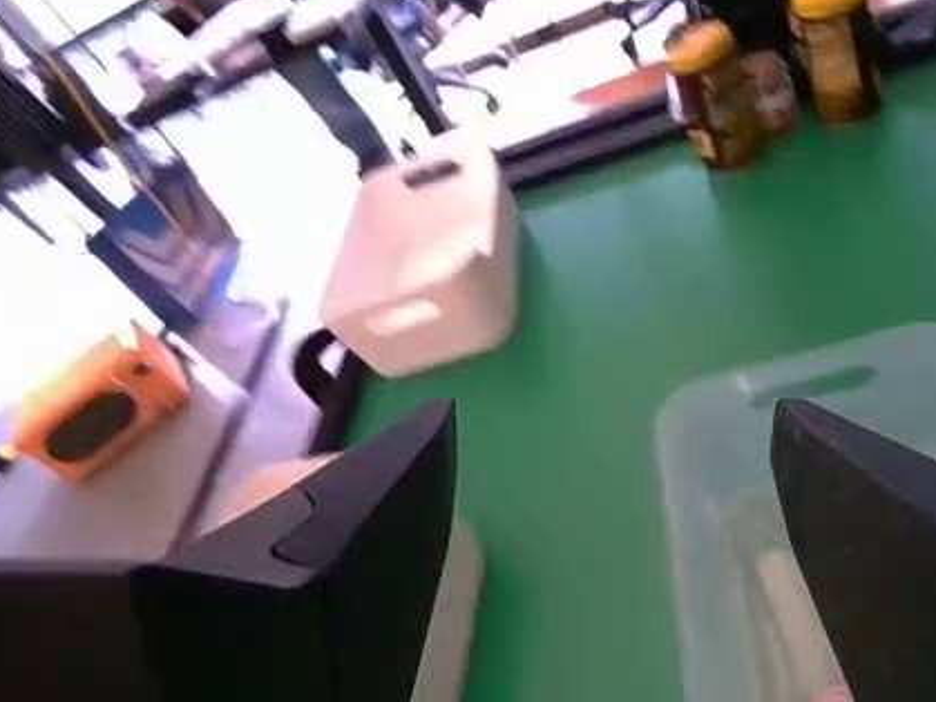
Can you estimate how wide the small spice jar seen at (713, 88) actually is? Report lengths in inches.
Approx. 2.3 inches
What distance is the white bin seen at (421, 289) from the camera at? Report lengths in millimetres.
Approx. 503 millimetres
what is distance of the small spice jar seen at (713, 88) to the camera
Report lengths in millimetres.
Approx. 538 millimetres
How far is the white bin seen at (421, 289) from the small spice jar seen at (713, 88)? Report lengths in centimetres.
Approx. 26.3 centimetres
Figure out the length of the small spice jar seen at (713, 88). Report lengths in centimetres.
Approx. 11.3 centimetres
